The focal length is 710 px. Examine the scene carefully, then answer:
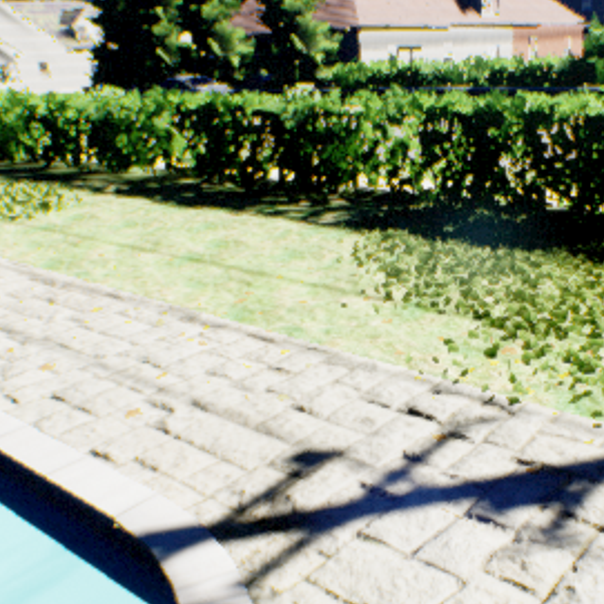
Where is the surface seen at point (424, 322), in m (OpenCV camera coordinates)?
(1.27, 0.21, 7.11)

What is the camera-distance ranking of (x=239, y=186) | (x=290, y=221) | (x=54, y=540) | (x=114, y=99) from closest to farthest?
(x=54, y=540) < (x=290, y=221) < (x=239, y=186) < (x=114, y=99)

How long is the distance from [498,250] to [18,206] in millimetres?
10373

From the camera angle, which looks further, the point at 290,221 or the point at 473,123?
the point at 290,221

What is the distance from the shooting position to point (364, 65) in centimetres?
3478

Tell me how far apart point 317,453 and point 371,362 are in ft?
5.07

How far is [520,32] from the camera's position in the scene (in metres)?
47.6

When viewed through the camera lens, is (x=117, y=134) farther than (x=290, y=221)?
Yes

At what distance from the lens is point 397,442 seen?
16.2 ft

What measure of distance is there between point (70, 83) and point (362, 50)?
4687 cm

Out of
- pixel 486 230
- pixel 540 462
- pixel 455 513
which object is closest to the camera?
pixel 455 513

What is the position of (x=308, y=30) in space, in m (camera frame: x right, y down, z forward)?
(0.71, -12.95, 36.27)

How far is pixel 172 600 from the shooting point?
14.4 feet

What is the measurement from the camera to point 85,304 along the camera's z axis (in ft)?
29.2

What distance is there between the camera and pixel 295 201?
1374cm

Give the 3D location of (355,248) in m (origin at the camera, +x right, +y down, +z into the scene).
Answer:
(0.79, -0.70, 9.82)

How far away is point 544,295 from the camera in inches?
289

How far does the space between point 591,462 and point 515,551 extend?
1.04 meters

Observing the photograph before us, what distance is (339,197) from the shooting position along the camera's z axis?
45.2ft

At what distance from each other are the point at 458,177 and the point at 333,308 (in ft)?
17.5

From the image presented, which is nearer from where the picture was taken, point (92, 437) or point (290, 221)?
point (92, 437)

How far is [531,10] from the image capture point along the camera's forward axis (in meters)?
49.7

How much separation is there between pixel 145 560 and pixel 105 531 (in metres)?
0.46
